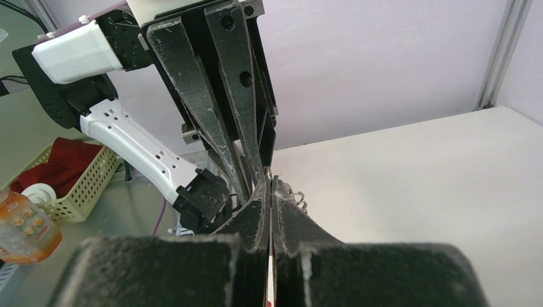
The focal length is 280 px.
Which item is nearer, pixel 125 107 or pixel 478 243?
pixel 478 243

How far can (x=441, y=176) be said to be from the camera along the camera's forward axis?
1.886 ft

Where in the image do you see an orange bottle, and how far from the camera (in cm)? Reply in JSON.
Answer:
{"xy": [25, 226], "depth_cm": 52.0}

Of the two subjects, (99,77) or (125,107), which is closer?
(99,77)

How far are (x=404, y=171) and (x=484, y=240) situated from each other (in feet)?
0.64

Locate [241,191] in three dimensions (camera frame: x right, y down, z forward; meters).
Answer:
(-0.019, 0.022, 0.164)

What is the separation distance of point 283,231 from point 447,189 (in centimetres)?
58.2

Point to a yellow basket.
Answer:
(70,185)

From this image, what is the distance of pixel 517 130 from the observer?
64.7cm

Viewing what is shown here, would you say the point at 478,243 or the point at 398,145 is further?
the point at 398,145

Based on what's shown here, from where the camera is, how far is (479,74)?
2.449ft

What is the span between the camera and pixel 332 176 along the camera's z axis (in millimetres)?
630

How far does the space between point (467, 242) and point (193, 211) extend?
452mm

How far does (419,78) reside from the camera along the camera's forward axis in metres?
0.74

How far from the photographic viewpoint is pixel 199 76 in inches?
6.09

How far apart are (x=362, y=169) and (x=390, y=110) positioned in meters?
0.26

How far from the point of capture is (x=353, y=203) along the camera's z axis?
559 millimetres

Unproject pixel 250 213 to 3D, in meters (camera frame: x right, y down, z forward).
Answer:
(-0.008, 0.021, 0.096)

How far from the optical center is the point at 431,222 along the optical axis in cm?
49.3
